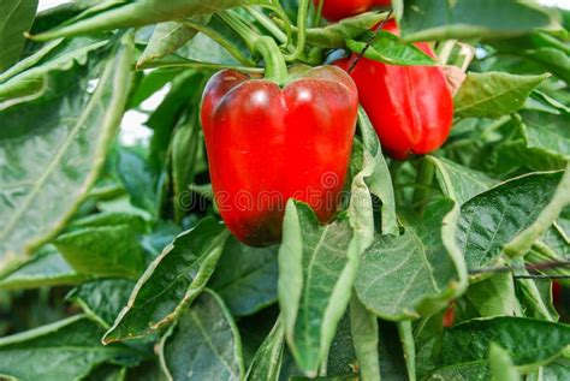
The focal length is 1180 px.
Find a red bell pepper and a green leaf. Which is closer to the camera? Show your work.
Red bell pepper: at (278, 144), depth ≈ 61.5 cm
Green leaf: at (314, 281), depth ≈ 53.5 cm
Compare the depths: 53.5 < 61.5
Closer: green leaf
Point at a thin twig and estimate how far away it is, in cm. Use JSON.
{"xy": [369, 42], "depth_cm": 63.4}
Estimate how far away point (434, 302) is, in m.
0.531
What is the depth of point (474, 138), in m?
0.832
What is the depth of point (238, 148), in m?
0.618
